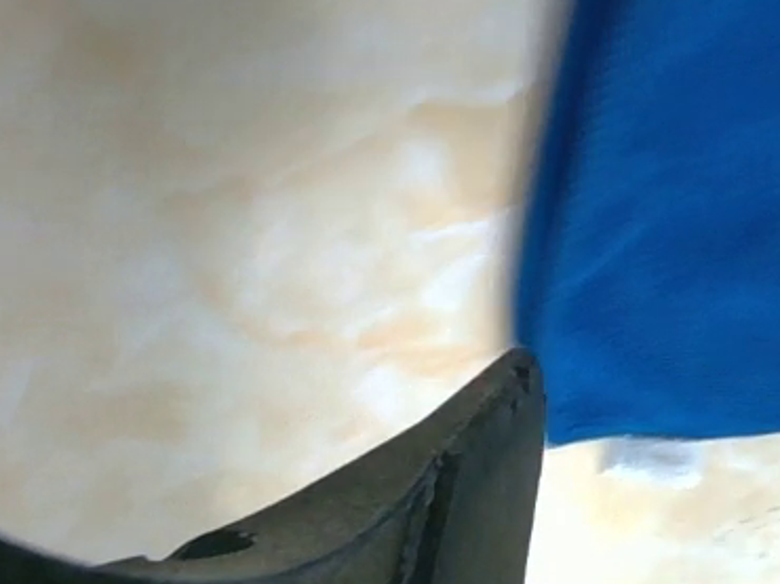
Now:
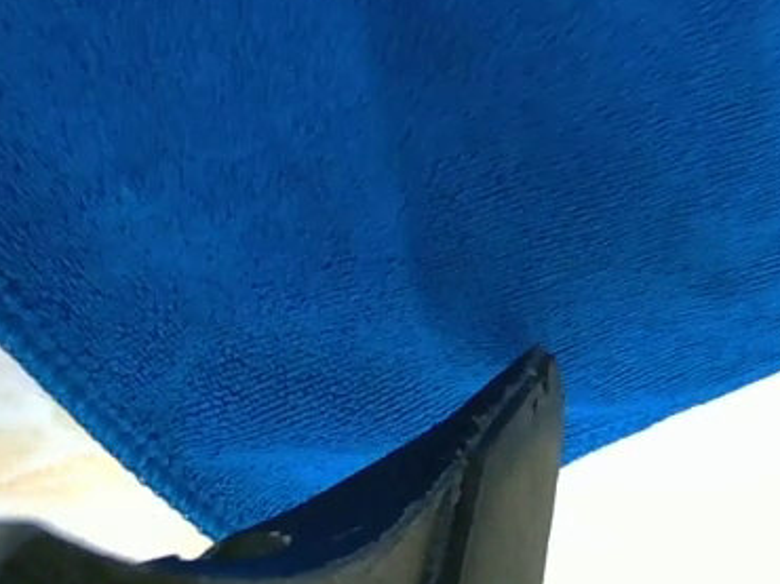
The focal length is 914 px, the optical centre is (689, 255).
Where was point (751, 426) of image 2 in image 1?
out of view
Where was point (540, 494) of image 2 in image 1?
on the gripper
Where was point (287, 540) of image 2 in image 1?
on the gripper
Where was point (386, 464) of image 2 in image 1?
on the gripper
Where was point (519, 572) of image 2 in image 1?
on the gripper
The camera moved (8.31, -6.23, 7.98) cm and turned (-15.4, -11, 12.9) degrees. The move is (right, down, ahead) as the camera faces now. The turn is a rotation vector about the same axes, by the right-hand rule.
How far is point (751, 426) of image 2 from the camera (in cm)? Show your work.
In image 1: out of view, so can't triangulate
Depth by eye ≈ 20.0 cm
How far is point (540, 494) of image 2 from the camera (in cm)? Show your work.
In image 1: it moves with the camera, so can't triangulate
Depth by eye ≈ 12.5 cm
